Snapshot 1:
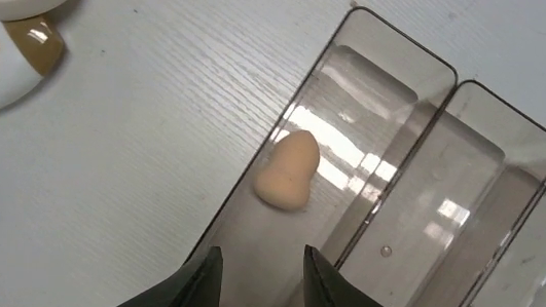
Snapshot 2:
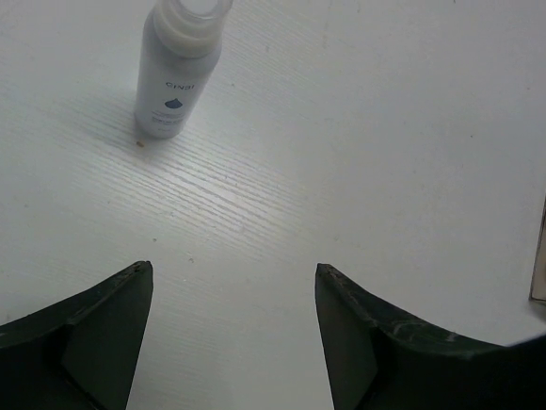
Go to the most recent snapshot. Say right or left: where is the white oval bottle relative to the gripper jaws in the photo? Left
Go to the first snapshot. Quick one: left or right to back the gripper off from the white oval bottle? Right
